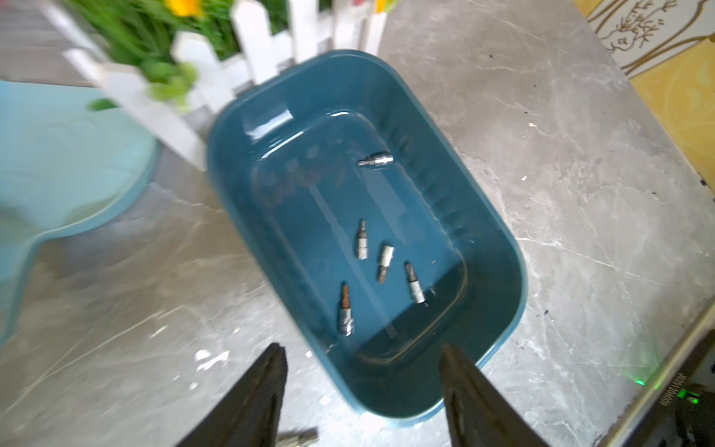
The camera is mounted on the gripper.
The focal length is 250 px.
In a 180-degree rotated copy of this photo, is the gripper to the left of the light blue dustpan at column 78, row 159? yes
Would taping a card over the left half of the image leave the light blue dustpan at column 78, row 159 mostly uncovered? no
